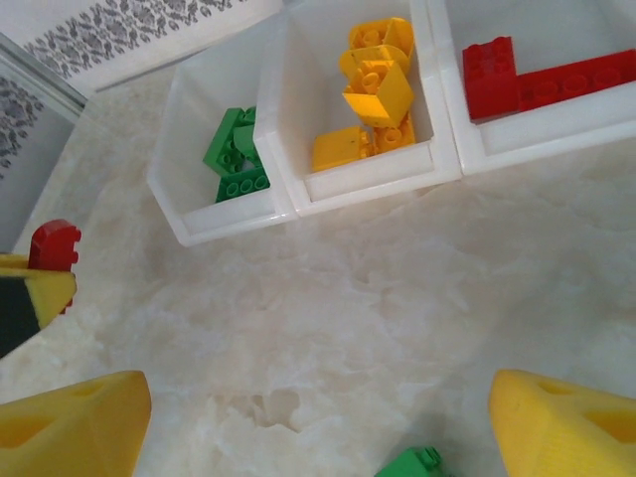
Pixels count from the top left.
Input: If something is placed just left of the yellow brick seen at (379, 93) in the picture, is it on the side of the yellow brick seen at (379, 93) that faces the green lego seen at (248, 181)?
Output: Yes.
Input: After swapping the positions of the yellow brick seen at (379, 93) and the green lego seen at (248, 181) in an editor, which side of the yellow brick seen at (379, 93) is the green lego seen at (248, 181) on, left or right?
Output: Right.
